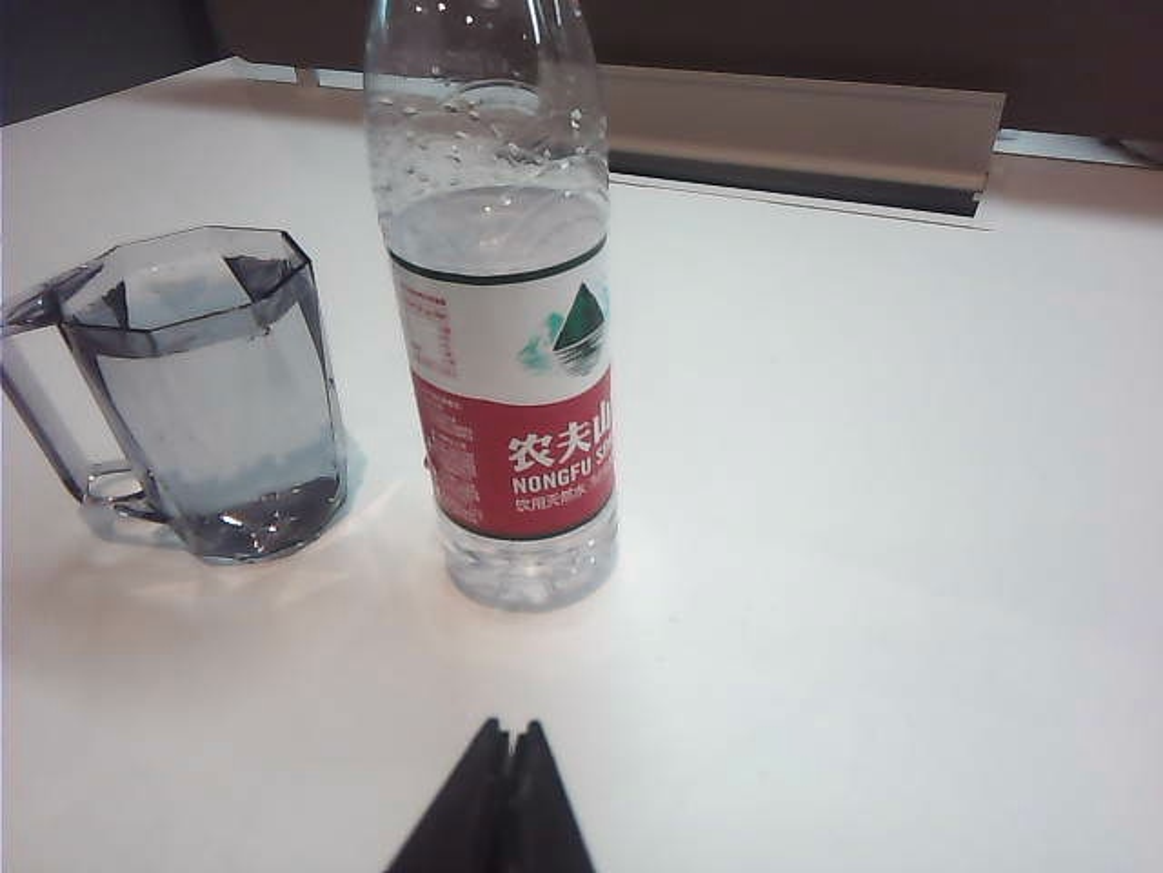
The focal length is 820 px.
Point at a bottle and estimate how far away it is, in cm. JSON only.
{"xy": [482, 99], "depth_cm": 18.3}
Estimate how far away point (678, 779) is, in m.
0.230
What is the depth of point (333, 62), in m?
0.864
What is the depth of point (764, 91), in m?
0.635
